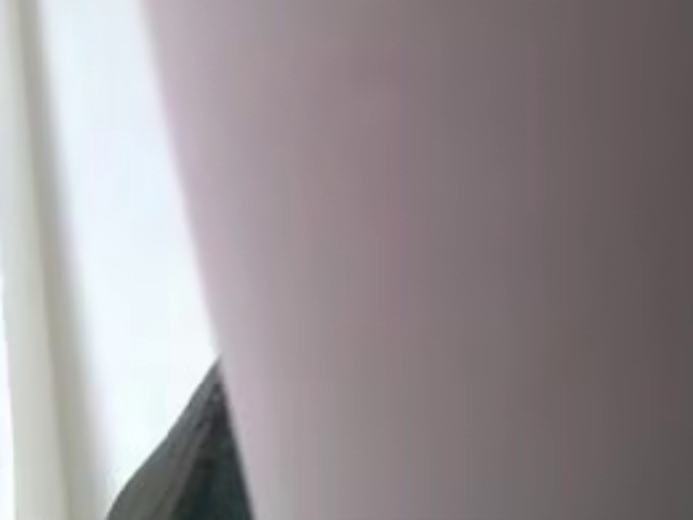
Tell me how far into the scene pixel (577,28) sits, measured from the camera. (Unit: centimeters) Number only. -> 5.0
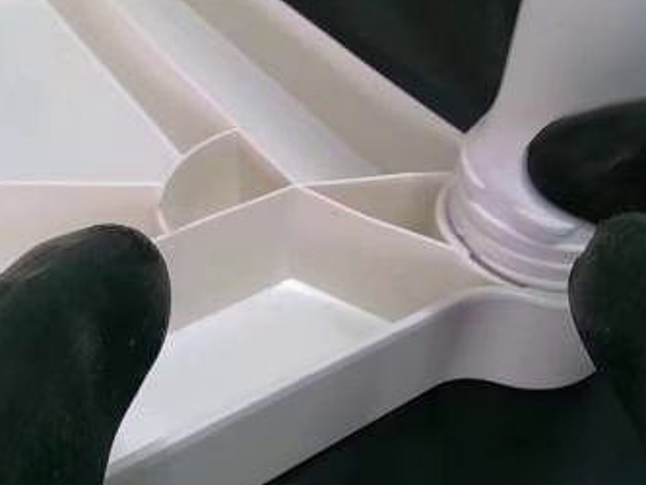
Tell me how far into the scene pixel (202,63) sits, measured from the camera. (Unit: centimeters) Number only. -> 26.9
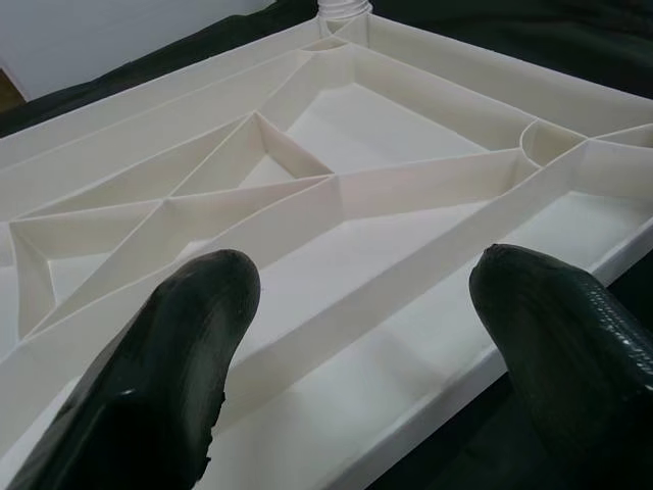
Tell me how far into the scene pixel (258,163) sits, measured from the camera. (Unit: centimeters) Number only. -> 25.7
